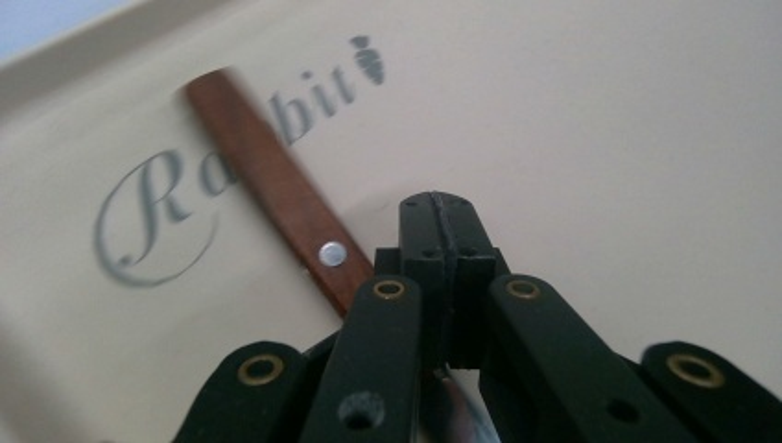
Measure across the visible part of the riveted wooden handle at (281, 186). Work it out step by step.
Physical size: about 1.4 cm
Opposite edges: (260, 203), (301, 173)
Size in the image = sqrt((301 - 260)^2 + (203 - 173)^2) = 51 px
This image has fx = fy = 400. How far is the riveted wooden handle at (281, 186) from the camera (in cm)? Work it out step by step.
Distance = focal length * physical size / size in the image = 400 * 1.4 / 51 = 11.0 cm
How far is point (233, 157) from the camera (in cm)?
11.1
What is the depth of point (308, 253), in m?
0.105
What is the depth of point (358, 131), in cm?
12.3
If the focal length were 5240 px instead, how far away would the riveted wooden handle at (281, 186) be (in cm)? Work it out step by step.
Distance = focal length * physical size / size in the image = 5240 * 1.4 / 51 = 143.8 cm
